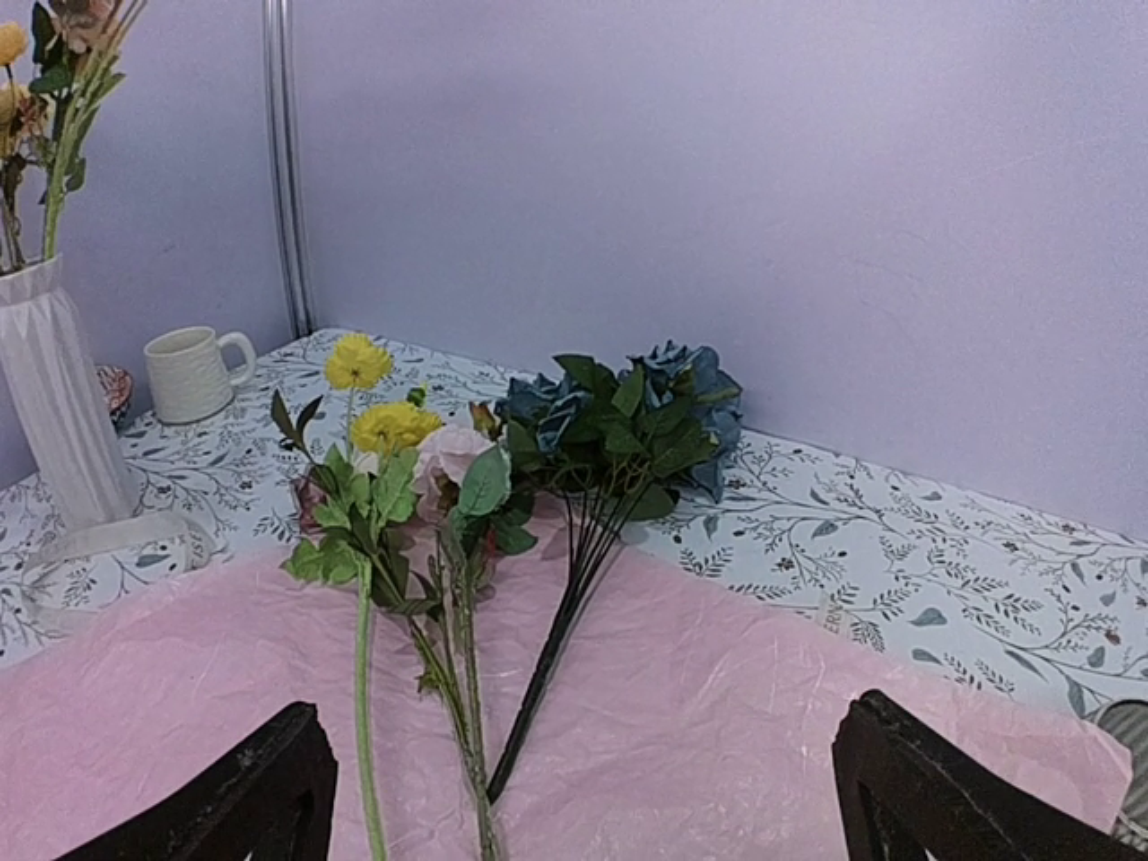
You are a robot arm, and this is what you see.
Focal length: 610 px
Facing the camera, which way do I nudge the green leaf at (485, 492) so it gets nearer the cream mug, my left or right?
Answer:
right
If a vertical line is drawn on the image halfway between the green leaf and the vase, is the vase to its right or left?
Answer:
left
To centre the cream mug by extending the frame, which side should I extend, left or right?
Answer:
left
